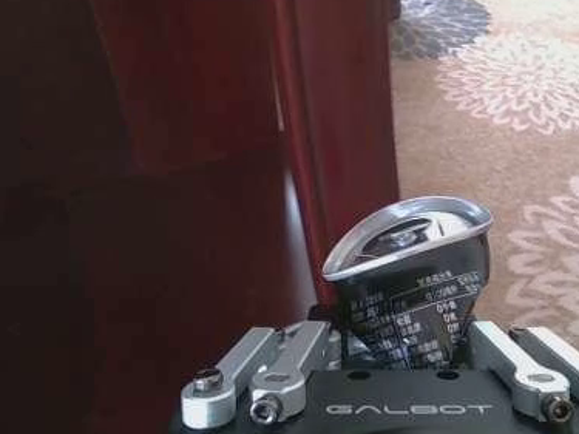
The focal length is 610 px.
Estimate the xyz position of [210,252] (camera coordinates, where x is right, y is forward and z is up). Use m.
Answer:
(-0.082, 0.666, -0.037)

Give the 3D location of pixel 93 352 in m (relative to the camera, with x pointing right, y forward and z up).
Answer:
(-0.180, 0.591, -0.125)

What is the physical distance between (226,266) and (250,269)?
0.089 feet

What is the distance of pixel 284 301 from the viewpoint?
2.002ft

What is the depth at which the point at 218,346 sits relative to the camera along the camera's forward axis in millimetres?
582

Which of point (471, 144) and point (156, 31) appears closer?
point (156, 31)

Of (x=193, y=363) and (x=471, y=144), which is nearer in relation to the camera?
(x=193, y=363)

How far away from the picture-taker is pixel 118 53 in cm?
66.4

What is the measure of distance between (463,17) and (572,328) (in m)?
0.77

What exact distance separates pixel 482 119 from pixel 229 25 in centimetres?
43.8

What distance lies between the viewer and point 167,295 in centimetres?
63.0

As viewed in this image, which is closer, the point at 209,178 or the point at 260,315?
the point at 260,315

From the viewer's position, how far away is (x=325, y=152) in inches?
14.89

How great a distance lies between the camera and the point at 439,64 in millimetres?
1049

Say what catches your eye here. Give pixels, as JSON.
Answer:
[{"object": "trash bin", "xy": [411, 288]}]

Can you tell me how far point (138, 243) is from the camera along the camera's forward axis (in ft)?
2.25

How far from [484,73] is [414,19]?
251mm

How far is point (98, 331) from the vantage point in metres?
0.61
